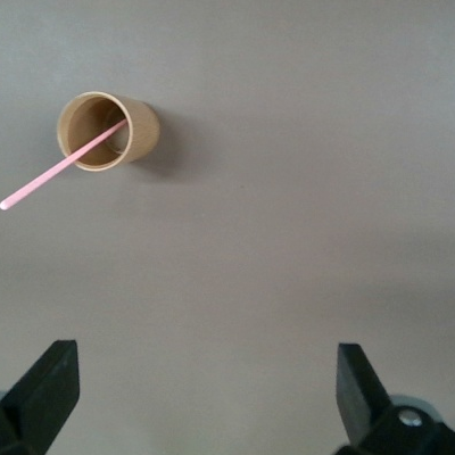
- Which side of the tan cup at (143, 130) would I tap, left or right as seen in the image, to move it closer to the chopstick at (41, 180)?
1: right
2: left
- 1: right
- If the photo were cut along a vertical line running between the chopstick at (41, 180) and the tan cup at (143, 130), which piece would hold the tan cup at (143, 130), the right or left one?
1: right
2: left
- 1: right
